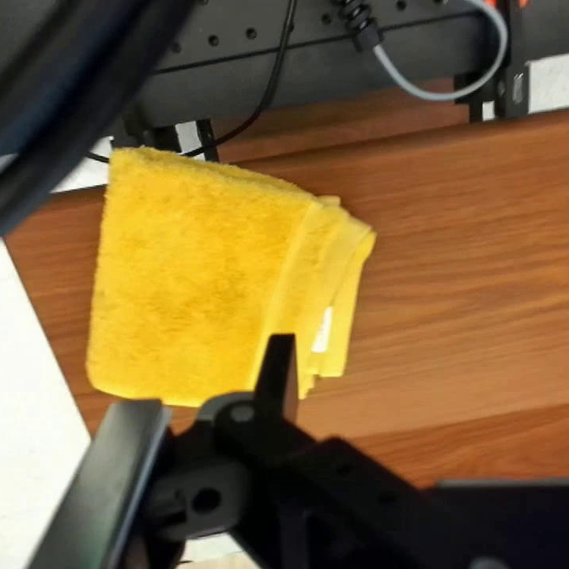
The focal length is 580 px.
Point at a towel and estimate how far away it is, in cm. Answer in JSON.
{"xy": [234, 254], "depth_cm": 38.0}
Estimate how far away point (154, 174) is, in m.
0.353
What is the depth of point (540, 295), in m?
0.458
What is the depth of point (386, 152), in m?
0.398
